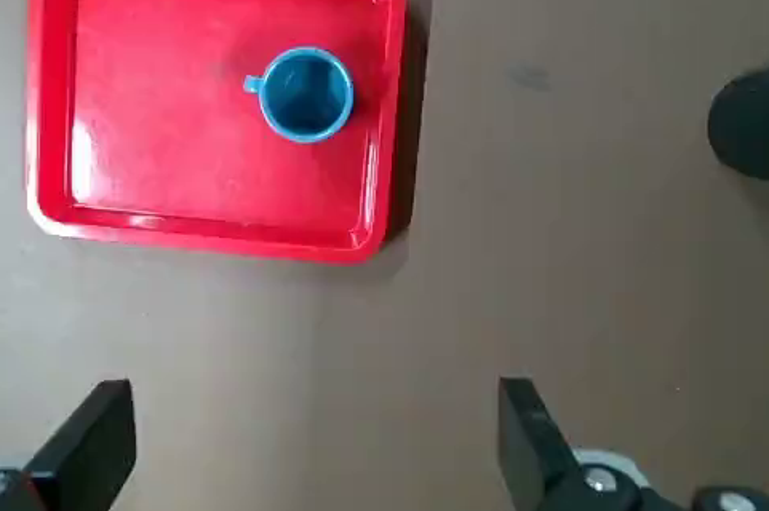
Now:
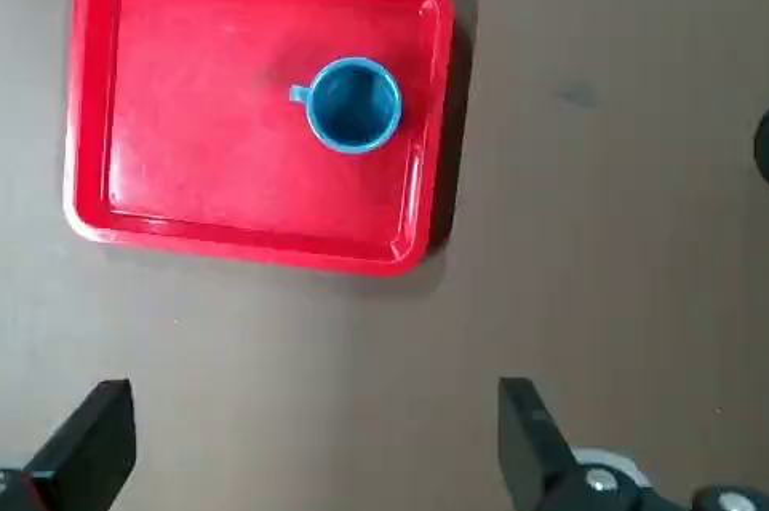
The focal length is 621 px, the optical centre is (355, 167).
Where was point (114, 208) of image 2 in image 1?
[77, 202]
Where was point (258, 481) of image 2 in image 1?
[228, 468]
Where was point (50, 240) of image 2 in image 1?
[16, 236]
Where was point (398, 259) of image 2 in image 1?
[359, 247]
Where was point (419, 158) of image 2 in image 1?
[376, 146]
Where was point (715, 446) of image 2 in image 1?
[677, 424]
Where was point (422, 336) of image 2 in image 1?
[386, 322]
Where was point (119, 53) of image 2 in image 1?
[77, 49]
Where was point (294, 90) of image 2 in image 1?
[249, 81]
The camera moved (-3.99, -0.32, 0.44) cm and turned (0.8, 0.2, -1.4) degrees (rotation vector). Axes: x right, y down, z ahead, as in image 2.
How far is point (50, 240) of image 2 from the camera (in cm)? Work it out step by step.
Match in image 1: (16, 236)
Lens distortion: small
Without the rotation = (16, 236) rotated by (-0.8, -0.2, 1.4) degrees = (11, 237)
Parallax in x = 11 − 50 = -39 px
Pixels from centre = 11 − 355 = -344 px
Depth = (focal length × move right − pixels from centre × move ahead) ÷ parallax = (621 × (-3.99) − (-344) × 0.44) ÷ (-39) = (-2477.79 − (-151.36)) ÷ (-39) = -2326.43 ÷ (-39) = 59.7 cm
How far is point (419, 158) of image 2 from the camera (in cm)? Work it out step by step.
Match in image 1: (376, 146)
Lens distortion: small
Without the rotation = (376, 146) rotated by (-0.8, -0.2, 1.4) degrees = (374, 155)
Parallax in x = 374 − 419 = -45 px
Pixels from centre = 374 − 355 = 19 px
Depth = (focal length × move right − pixels from centre × move ahead) ÷ parallax = (621 × (-3.99) − 19 × 0.44) ÷ (-45) = (-2477.79 − 8.36) ÷ (-45) = -2486.15 ÷ (-45) = 55.2 cm
